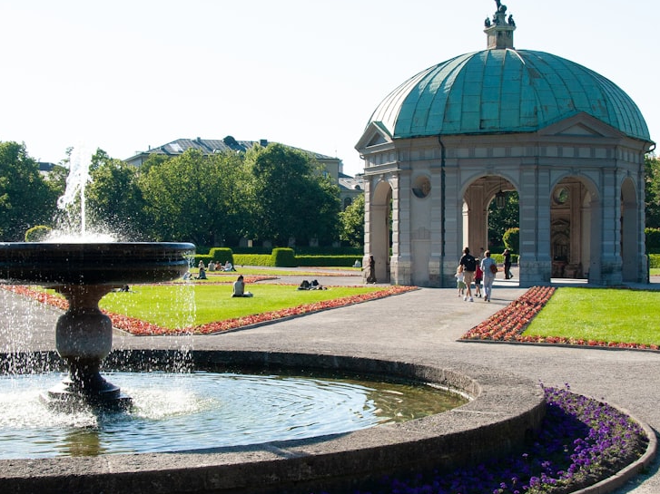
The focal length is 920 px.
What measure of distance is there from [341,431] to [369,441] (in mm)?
2105

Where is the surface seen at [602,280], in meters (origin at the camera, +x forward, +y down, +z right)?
(39.56, 1.44, 11.65)

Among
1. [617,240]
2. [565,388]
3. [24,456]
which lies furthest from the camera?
[617,240]

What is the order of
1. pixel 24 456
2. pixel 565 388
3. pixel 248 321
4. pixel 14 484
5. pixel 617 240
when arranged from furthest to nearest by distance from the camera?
1. pixel 617 240
2. pixel 248 321
3. pixel 565 388
4. pixel 24 456
5. pixel 14 484

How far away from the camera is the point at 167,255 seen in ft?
33.1

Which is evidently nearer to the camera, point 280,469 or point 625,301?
point 280,469

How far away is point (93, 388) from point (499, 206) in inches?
1435

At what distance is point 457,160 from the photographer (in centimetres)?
3924

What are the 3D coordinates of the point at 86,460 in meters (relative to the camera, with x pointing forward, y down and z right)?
(6.82, 1.58, -1.80)

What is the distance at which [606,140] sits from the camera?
39.2m

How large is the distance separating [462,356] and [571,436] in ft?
23.7

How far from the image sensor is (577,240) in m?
45.5

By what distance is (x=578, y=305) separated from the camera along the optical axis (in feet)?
91.3

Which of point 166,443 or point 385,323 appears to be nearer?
point 166,443

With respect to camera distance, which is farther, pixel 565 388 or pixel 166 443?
pixel 565 388

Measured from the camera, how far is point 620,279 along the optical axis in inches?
1568

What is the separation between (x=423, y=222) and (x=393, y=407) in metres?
29.4

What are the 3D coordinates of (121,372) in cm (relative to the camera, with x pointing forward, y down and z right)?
(1409, 193, -320)

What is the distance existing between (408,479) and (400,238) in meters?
33.2

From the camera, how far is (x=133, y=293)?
35.2 m

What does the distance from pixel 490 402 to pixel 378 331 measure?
38.7 feet

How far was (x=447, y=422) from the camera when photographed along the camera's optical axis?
8290 millimetres

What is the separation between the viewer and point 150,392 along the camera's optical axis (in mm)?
11975
